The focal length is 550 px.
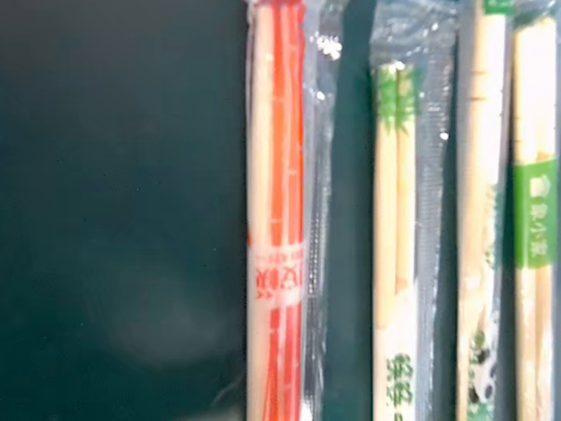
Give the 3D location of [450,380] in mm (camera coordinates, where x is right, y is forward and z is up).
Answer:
(46, 141, -43)

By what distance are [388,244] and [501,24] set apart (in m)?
0.052

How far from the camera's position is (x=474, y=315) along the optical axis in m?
0.134

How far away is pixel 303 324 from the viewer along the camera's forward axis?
0.111m

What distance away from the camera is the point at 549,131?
13.2 cm

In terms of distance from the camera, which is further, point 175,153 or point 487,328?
point 487,328

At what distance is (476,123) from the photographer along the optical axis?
0.123m

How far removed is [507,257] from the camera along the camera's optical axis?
141mm

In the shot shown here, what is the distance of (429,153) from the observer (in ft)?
0.399

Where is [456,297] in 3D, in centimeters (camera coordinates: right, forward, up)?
(4.5, 13.5, -2.1)

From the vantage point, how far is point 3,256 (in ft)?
0.295

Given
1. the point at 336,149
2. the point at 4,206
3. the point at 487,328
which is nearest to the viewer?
the point at 4,206

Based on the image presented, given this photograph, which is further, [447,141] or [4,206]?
[447,141]

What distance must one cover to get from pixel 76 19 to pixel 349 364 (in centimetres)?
8.3

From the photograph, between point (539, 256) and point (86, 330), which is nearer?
point (86, 330)

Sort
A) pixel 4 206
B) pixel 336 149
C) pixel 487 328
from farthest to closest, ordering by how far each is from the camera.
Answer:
1. pixel 487 328
2. pixel 336 149
3. pixel 4 206

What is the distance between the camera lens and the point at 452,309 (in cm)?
13.6

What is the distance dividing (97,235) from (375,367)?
68 mm

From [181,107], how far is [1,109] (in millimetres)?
27

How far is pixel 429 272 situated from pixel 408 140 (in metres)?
0.031

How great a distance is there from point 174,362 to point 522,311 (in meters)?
0.095

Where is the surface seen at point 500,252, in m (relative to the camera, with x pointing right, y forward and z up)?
(0.056, 0.134, -0.010)

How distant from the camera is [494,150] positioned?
0.411ft
